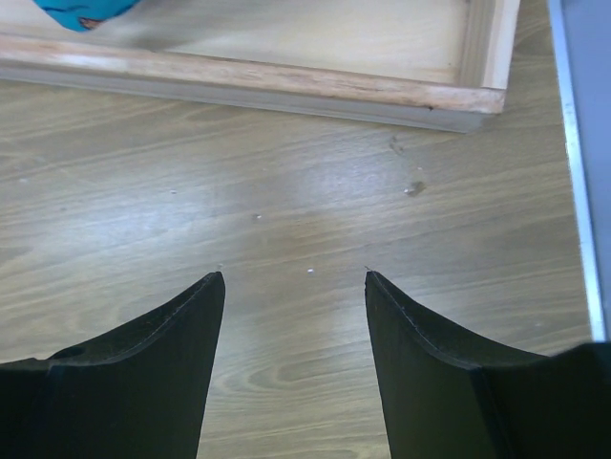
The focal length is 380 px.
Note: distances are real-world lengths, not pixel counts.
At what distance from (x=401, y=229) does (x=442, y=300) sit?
0.065m

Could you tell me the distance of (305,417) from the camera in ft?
0.981

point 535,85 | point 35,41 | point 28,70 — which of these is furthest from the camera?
point 535,85

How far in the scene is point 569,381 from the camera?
0.124ft

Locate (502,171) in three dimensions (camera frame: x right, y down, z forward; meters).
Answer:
(0.150, -0.046, 0.286)

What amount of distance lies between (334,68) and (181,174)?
0.142 meters

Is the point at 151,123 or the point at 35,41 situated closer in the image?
the point at 35,41

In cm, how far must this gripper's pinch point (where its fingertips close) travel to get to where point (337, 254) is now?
14.6

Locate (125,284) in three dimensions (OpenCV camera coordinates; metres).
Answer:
(-0.145, 0.042, 0.296)

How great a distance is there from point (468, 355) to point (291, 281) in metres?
0.230

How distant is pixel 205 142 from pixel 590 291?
32.1 cm

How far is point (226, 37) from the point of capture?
0.921ft

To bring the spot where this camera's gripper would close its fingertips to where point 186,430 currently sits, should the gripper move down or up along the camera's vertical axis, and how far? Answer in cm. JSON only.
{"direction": "down", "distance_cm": 3.5}

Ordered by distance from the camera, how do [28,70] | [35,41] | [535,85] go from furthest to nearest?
[535,85] > [28,70] > [35,41]

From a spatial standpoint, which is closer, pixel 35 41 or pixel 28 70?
pixel 35 41

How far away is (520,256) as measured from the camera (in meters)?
0.289

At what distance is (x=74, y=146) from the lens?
0.292 meters

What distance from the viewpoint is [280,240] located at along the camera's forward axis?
0.292 meters

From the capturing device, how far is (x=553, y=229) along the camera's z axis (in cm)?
28.8

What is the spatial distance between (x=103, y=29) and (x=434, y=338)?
324mm

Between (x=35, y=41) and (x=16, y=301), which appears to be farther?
(x=16, y=301)

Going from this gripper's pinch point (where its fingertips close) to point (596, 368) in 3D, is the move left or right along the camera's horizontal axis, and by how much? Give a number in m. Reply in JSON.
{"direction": "right", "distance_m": 0.033}

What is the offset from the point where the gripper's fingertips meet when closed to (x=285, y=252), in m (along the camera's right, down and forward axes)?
(-0.011, -0.003, 0.144)

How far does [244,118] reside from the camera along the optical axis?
288 mm

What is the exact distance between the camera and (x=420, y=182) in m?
0.288

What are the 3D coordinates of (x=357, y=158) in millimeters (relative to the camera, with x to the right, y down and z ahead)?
(38, -56, 288)

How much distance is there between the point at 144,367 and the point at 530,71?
325mm
